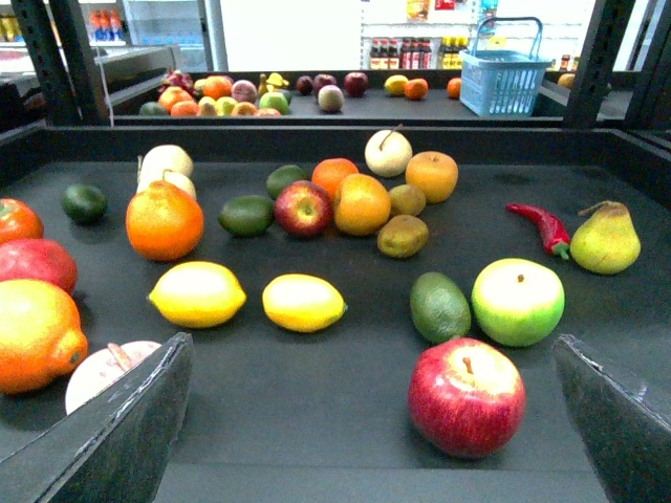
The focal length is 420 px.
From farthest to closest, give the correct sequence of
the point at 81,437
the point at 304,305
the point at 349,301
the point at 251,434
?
the point at 349,301 → the point at 304,305 → the point at 251,434 → the point at 81,437

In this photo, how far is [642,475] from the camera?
7.5cm

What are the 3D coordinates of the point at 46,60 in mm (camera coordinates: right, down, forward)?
(-769, -524, 1101)

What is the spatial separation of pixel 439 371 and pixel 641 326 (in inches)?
11.72

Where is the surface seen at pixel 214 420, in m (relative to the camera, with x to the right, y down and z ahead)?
(-0.103, 0.140, 0.354)

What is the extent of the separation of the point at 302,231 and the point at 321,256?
4.9cm

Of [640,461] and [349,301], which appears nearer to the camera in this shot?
[640,461]

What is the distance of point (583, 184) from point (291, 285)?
2.159 ft

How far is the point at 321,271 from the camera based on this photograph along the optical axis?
0.553m

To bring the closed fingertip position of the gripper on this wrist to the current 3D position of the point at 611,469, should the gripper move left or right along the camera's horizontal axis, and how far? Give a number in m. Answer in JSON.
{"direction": "right", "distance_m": 0.047}

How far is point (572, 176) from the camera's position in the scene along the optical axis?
2.725ft

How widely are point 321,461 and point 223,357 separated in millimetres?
150

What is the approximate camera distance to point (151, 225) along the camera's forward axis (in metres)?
0.519

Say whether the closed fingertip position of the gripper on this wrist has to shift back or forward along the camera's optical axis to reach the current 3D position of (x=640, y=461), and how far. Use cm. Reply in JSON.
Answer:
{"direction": "back", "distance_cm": 2.5}

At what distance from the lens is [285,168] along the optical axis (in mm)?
720

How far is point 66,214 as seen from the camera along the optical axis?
2.204 ft

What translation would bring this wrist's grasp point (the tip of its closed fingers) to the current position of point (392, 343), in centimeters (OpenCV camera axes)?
(5.2, 6.7, 33.3)

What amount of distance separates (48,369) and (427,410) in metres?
0.313

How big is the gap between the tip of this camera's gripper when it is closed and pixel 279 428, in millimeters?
282

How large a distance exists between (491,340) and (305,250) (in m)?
0.279

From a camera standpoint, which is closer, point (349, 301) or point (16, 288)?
point (16, 288)

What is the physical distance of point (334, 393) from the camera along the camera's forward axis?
14.95 inches

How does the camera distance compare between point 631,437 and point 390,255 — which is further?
point 390,255

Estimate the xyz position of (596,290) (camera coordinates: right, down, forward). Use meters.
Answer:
(0.321, 0.042, 0.510)

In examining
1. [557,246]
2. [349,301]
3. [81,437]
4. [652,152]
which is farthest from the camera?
[652,152]

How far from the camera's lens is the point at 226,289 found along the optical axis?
0.435m

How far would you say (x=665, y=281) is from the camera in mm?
526
